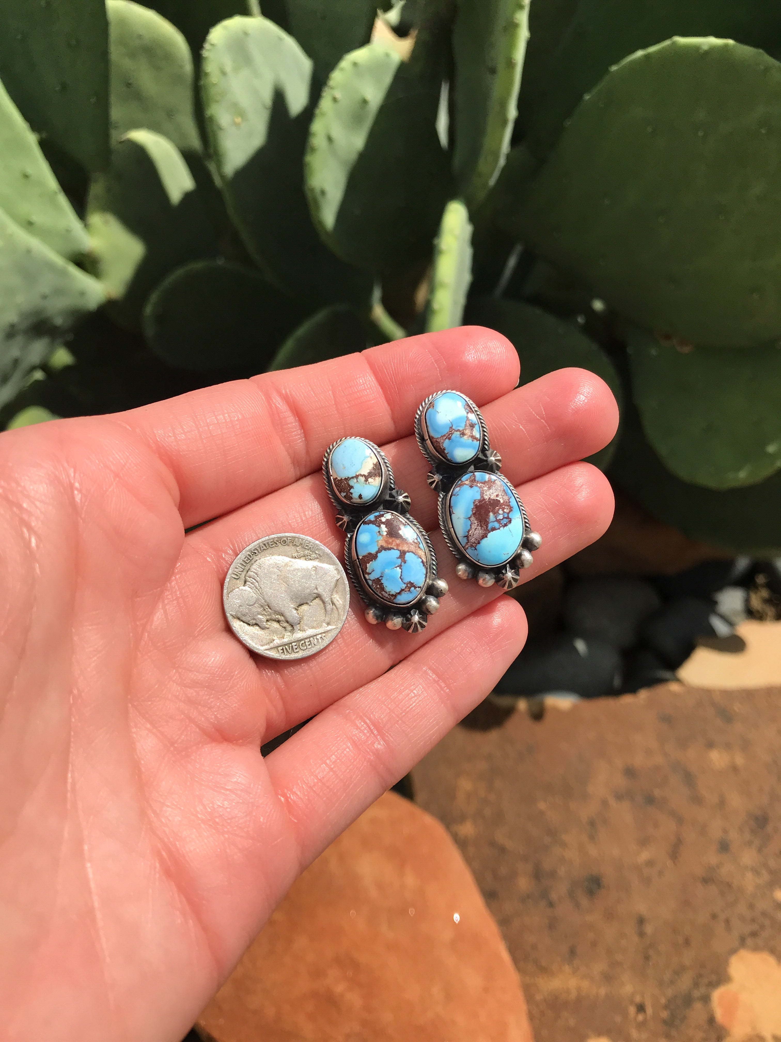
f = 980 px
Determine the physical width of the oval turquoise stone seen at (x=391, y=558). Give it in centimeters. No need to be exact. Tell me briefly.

Probably around 1 cm.

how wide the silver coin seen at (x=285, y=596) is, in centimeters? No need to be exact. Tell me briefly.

2 cm wide.

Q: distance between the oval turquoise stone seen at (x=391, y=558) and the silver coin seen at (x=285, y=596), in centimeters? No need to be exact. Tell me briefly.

roughly 2 cm

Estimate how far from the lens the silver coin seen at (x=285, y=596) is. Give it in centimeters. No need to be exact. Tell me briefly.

16 cm from the camera.

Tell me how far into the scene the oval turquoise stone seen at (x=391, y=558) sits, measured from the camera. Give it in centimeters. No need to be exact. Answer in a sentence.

That's 16 cm.

